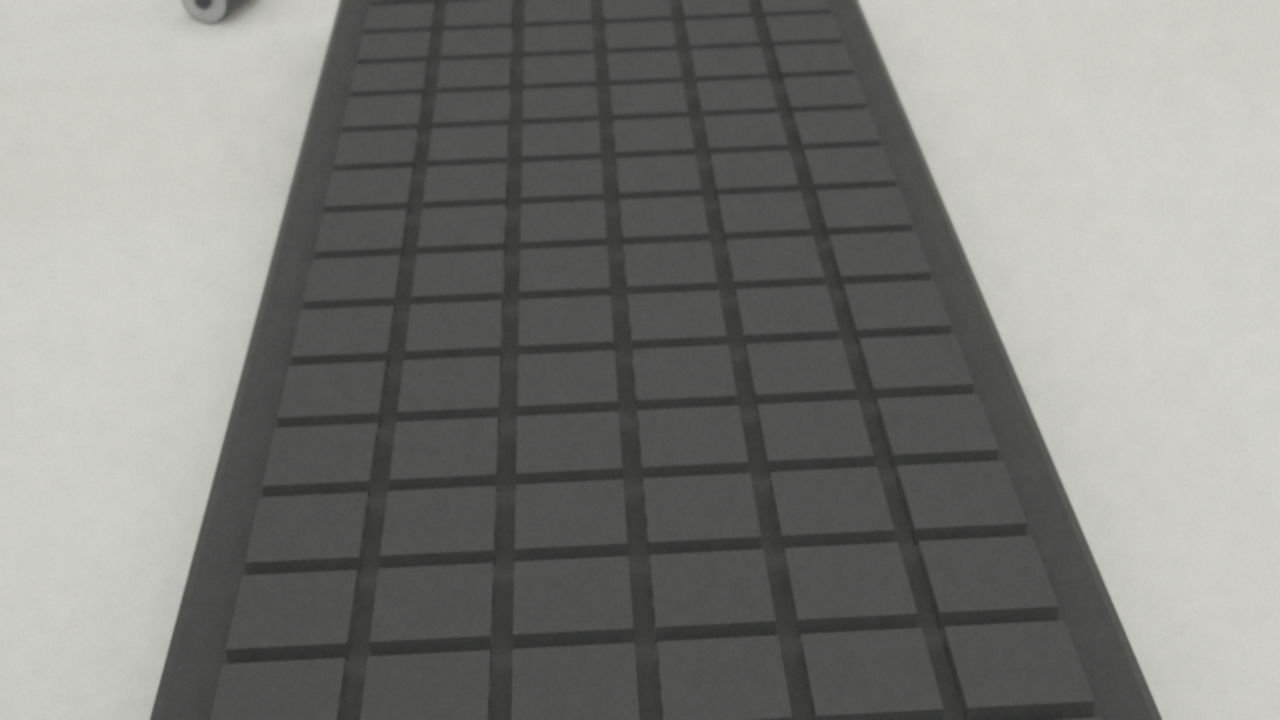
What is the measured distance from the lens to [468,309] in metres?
0.325

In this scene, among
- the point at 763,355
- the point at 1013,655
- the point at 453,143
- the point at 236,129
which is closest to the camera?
the point at 1013,655

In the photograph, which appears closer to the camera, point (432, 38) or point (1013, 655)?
point (1013, 655)

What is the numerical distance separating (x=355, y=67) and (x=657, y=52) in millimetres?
68

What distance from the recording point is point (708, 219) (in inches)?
14.14

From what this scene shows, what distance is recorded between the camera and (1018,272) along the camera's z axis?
1.203 ft

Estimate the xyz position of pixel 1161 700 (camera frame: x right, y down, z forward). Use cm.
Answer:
(7.2, 4.7, 25.9)

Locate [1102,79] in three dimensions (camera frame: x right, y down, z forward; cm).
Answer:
(11.1, -6.7, 44.8)

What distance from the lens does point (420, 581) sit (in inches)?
10.20

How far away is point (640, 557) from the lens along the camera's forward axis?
10.53 inches

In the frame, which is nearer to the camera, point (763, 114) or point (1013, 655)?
point (1013, 655)

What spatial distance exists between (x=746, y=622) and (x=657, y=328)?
3.15 inches

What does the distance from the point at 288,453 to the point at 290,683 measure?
0.054 meters

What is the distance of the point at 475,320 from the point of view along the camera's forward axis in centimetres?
32.2

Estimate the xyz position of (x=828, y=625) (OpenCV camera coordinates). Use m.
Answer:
(0.025, 0.036, 0.250)

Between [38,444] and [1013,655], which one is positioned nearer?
[1013,655]

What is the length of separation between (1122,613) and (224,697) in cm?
12.9

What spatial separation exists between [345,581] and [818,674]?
0.221 feet

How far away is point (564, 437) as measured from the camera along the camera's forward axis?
289mm

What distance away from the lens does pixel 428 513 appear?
273 mm

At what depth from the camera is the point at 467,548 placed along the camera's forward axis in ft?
0.871

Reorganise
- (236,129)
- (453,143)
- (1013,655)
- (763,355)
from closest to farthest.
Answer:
(1013,655) < (763,355) < (453,143) < (236,129)

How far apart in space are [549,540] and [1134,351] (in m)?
0.129
